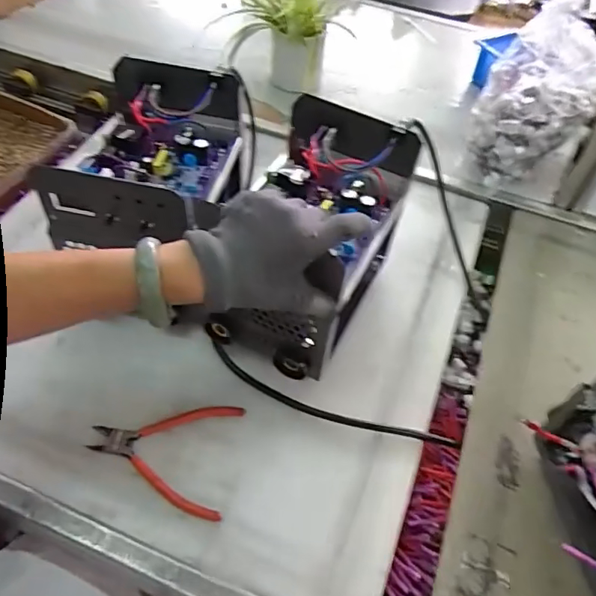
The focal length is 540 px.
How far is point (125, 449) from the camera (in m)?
0.53
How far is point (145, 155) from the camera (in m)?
0.55
